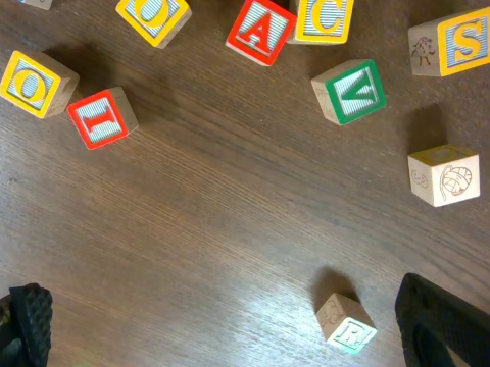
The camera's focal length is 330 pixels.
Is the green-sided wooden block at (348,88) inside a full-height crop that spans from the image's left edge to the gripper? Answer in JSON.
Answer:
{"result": "no"}
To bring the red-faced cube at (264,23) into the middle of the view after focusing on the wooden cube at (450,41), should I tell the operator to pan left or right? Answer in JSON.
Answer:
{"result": "left"}
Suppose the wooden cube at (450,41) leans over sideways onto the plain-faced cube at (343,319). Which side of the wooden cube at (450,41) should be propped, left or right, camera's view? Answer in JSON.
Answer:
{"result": "left"}
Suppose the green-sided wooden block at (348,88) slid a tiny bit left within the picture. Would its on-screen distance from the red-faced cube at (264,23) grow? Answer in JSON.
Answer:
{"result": "no"}
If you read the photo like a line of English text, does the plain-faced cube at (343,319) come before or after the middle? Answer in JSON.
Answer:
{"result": "after"}
